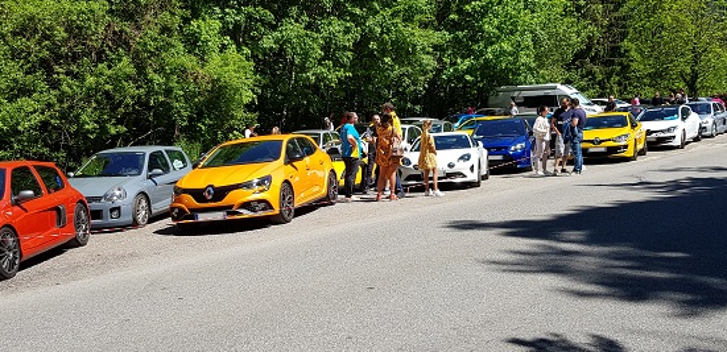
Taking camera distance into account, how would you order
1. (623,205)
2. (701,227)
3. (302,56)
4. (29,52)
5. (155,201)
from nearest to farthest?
(701,227)
(623,205)
(155,201)
(29,52)
(302,56)

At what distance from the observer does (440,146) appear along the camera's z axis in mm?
19491

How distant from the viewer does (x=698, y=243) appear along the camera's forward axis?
9.57 meters

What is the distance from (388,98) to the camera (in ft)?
121

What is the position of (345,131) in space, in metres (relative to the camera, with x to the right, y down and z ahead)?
(-0.41, -0.97, 17.32)

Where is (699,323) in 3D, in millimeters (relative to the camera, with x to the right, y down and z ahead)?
(2551, 1125, 6216)

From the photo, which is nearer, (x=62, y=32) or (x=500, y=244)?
(x=500, y=244)

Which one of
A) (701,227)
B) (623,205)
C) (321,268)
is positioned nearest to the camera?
(321,268)

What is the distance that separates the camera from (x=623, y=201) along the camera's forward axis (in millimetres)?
13565

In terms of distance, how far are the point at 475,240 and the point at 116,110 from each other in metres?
13.7

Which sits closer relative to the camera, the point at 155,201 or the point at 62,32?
the point at 155,201

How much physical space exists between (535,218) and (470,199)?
11.9 feet

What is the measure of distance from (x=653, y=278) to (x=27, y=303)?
20.6 feet

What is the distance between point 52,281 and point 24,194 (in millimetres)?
1554

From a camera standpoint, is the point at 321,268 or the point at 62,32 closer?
the point at 321,268

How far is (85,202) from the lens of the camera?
41.5 ft

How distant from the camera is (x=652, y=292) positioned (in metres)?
7.24

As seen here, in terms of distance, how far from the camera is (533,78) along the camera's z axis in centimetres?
3905

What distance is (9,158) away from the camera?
1839 centimetres

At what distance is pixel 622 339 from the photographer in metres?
5.82

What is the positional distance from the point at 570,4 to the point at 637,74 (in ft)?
29.7

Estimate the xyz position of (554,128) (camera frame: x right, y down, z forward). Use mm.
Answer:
(4844, -1205, 20609)

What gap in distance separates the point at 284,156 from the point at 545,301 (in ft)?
26.3
